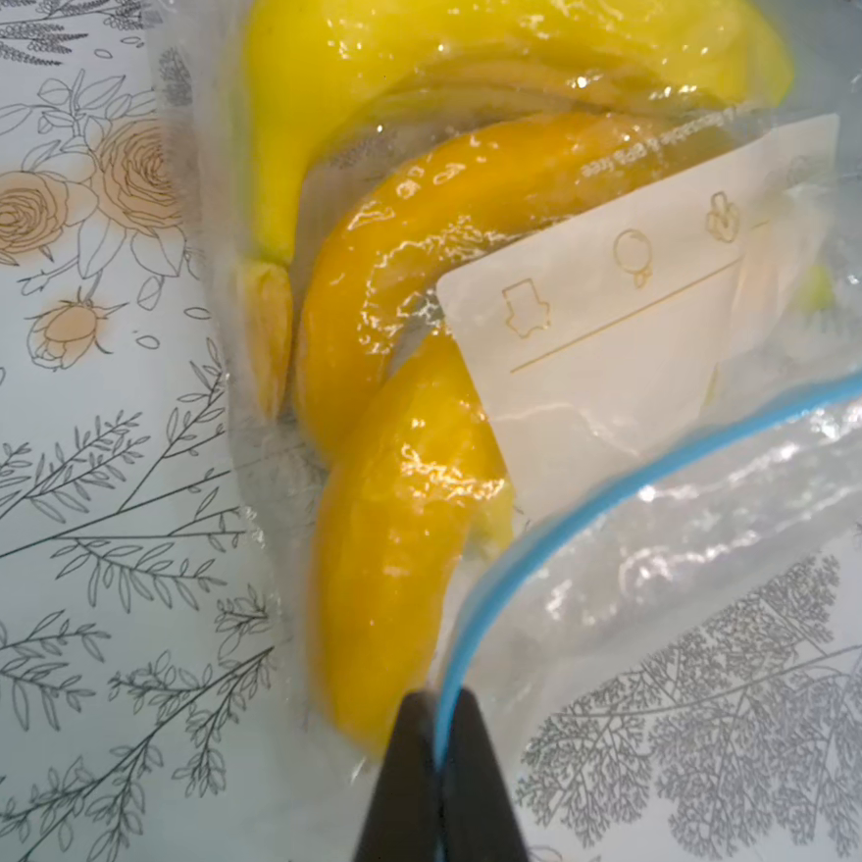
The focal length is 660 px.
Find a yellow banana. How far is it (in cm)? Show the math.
Location: (421, 483)
Endpoints: (323, 497), (454, 568)
Apparent size = sqrt((454 - 323)**2 + (568 - 497)**2) = 149 px
Real size ~ 2.9 cm
Depth = focal length * real size / apparent size = 660 * 2.9 / 149 = 12.8 cm
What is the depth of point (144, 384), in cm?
18.4
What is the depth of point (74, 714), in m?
0.15
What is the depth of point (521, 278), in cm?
13.4
